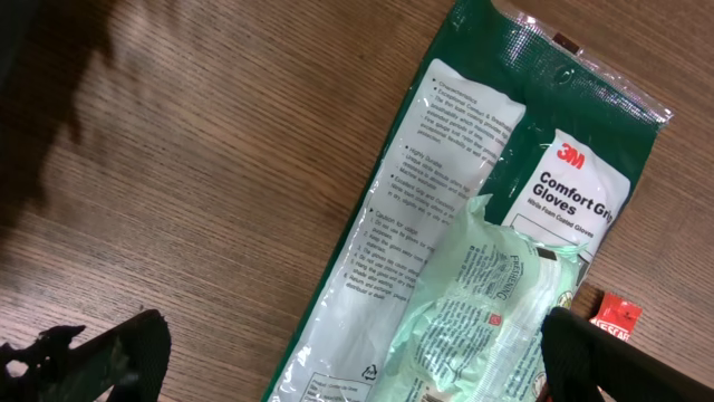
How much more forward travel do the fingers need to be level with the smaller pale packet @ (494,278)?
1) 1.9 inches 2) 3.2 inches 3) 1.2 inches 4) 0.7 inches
1
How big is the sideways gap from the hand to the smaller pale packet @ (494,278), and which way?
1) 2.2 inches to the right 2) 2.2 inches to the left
1
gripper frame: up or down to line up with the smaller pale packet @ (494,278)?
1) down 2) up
1
